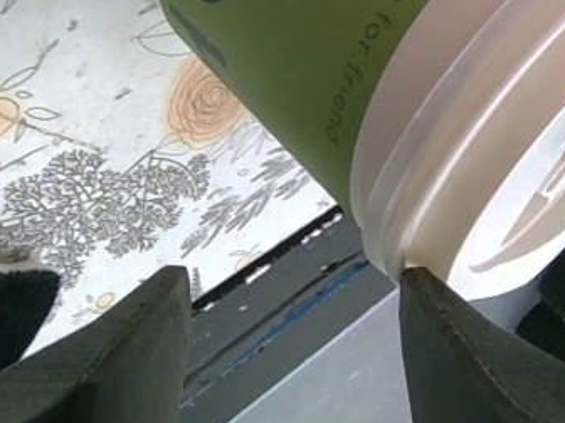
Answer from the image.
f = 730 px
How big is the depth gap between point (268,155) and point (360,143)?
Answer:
Something like 160 mm.
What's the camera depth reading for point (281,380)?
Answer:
440 mm, roughly.
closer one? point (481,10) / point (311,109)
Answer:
Going with point (481,10).
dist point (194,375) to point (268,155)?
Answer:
Looks like 133 mm.
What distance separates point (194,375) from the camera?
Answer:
The camera is 366 mm from point (194,375).
